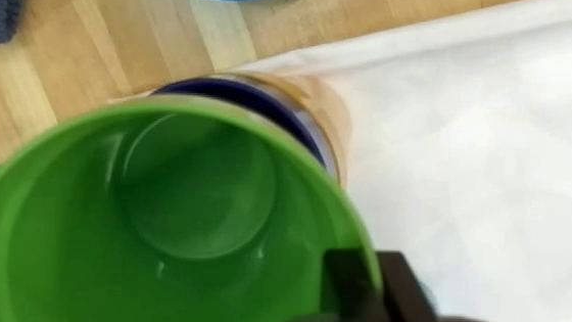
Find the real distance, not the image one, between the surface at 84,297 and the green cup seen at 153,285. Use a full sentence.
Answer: The segment joining the surface at 84,297 and the green cup seen at 153,285 has a length of 3.1 cm.
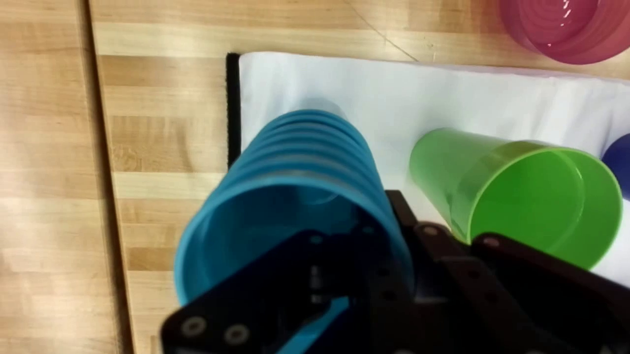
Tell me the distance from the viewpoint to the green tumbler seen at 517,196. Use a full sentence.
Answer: Looking through the camera, the green tumbler seen at 517,196 is about 28.2 cm away.
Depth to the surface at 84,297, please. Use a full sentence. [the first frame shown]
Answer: As far as I can tell, the surface at 84,297 is 23.1 cm from the camera.
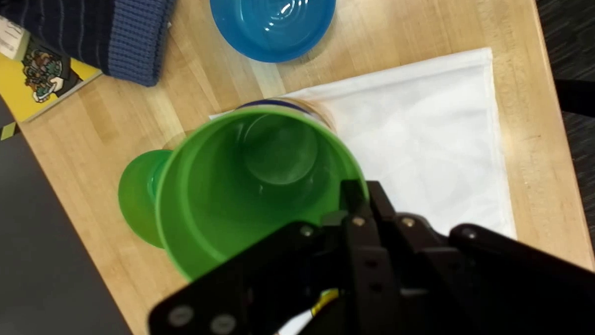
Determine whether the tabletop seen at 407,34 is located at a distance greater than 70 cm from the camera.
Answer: No.
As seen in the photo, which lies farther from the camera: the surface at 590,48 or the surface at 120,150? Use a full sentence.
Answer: Between the surface at 120,150 and the surface at 590,48, the one that lies farther from the camera is the surface at 590,48.
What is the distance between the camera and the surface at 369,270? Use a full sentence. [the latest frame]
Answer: From the lens, the surface at 369,270 is about 9.3 cm away.
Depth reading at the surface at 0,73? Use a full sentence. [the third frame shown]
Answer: The estimated depth of the surface at 0,73 from the camera is 44.4 cm.
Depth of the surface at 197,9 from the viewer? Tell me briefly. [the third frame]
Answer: The surface at 197,9 sits 40.5 cm from the camera.
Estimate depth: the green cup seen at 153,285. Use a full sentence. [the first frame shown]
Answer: The depth of the green cup seen at 153,285 is 25.7 cm.
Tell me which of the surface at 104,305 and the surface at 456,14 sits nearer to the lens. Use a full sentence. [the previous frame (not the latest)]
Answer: For the surface at 104,305 versus the surface at 456,14, closer to the camera is the surface at 456,14.
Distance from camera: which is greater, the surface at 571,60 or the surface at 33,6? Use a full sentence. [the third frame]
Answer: Between the surface at 571,60 and the surface at 33,6, the object deeper in the scene is the surface at 571,60.
